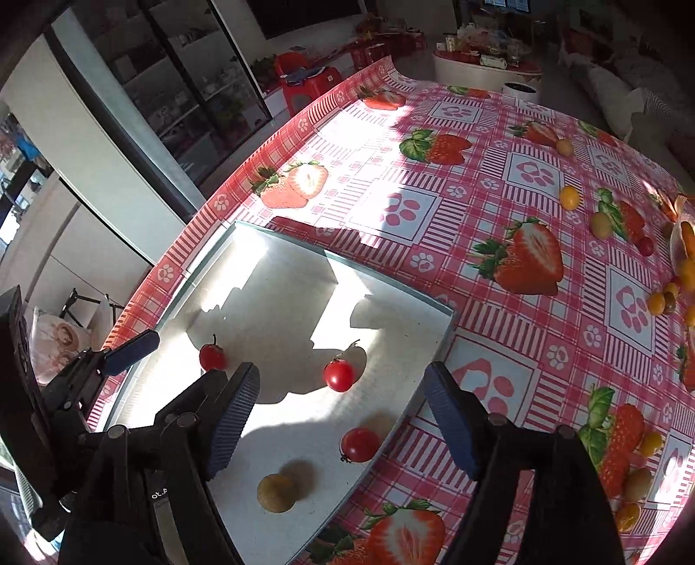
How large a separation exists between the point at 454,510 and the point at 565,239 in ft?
0.765

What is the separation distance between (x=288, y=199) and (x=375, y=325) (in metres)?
0.179

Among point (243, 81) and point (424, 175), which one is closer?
point (424, 175)

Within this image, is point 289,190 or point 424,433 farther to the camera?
point 289,190

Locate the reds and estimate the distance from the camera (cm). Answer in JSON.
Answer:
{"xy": [212, 357], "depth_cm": 18.7}

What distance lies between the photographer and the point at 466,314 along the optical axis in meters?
0.173

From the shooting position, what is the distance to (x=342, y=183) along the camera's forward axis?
27.2 centimetres

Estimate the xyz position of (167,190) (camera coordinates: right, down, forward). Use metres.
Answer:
(-0.843, -0.518, 1.027)

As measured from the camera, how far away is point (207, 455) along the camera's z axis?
6.0cm

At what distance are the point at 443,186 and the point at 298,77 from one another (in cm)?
188.3

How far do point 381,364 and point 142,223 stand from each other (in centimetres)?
133.0

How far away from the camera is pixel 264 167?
0.273m

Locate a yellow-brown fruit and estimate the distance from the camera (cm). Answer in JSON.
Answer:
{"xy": [276, 493], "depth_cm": 12.6}

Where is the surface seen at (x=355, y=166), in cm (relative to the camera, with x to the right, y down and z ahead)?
(1.8, -15.0, 28.2)

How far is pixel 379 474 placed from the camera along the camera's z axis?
0.139m

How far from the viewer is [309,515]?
130mm

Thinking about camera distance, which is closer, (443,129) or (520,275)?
(520,275)

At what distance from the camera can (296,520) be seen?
0.425 ft

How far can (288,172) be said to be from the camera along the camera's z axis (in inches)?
11.35

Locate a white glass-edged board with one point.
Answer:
(243,244)
